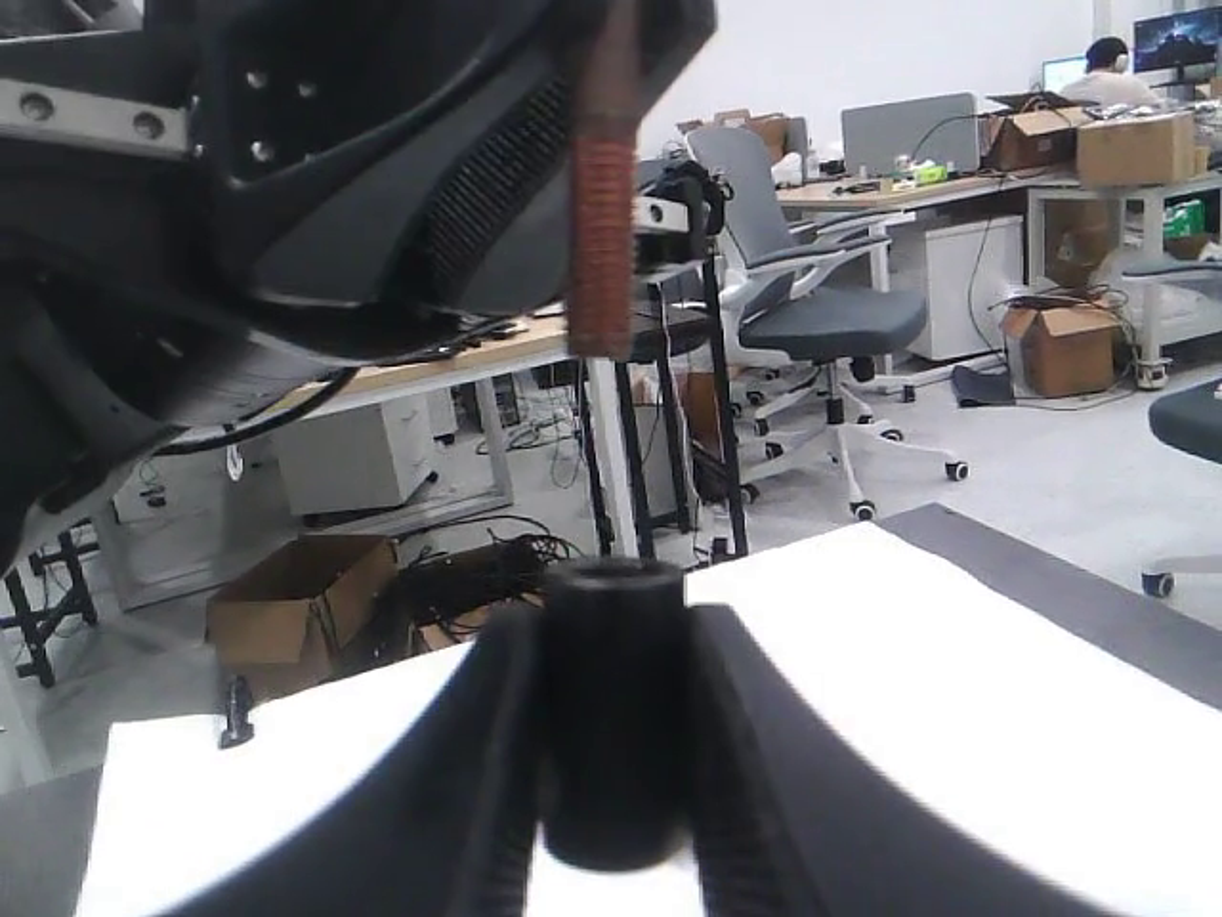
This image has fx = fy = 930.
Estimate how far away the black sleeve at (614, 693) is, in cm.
10.1
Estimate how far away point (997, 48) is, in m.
4.682
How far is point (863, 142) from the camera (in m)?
3.546
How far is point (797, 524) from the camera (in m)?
2.470
